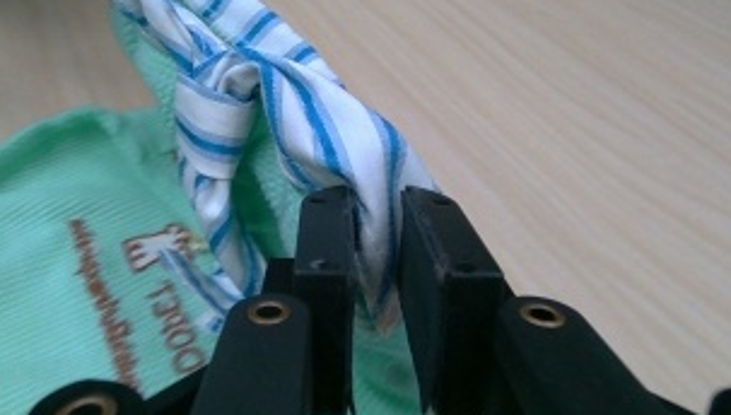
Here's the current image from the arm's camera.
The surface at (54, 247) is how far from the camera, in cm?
Relative to the camera, the surface at (54, 247) sits at a depth of 18.1 centimeters.
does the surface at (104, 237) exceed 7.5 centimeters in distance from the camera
Yes
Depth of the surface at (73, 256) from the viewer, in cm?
Looking through the camera, the surface at (73, 256) is about 18.0 centimeters away.
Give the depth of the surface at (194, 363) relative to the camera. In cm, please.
In camera coordinates, the surface at (194, 363) has a depth of 16.4 centimeters.
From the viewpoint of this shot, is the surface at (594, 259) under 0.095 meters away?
No
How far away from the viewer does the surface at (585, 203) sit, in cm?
The z-distance from the camera to the surface at (585, 203) is 23.6 centimeters.
